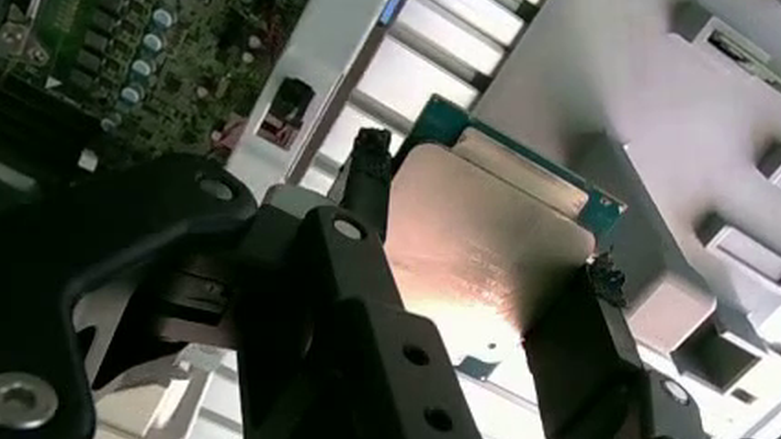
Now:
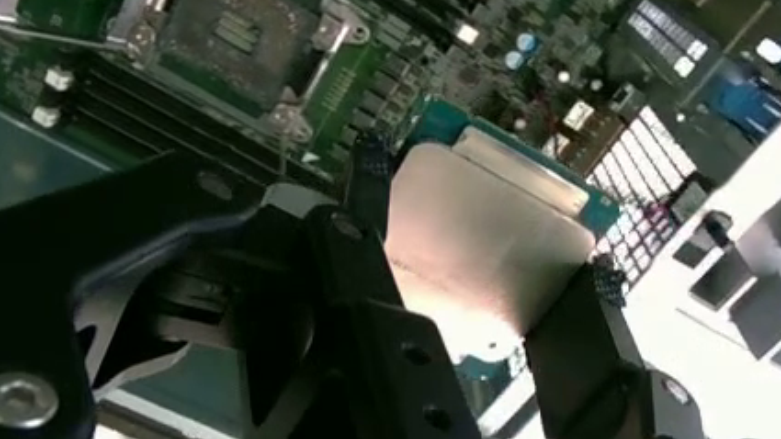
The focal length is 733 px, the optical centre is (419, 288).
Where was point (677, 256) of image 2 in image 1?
[263, 133]
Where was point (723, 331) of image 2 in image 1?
hidden
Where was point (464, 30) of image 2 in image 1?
out of view
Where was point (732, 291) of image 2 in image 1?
hidden
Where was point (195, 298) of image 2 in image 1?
on the gripper
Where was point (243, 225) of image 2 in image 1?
on the gripper
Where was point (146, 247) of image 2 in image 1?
on the gripper
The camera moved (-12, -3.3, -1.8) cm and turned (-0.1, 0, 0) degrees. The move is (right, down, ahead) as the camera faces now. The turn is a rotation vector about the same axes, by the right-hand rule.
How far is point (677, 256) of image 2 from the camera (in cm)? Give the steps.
In image 1: (263, 133)
Lens distortion: small
Without the rotation = (263, 133) rotated by (0.1, 0, 0) degrees = (263, 132)
Disparity in x = 263 - 677 = -414 px
Pixels from centre = 263 - 419 = -156 px
Depth = (focal length * move right - pixels from centre * move ahead) / disparity = (733 * (-12) - (-156) * (-1.8)) / (-414) = (-8796 - 280.8) / (-414) = -9076.8 / (-414) = 21.9 cm
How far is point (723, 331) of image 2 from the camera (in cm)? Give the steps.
In image 1: hidden, so can't triangulate
Estimated depth ≈ 44.2 cm
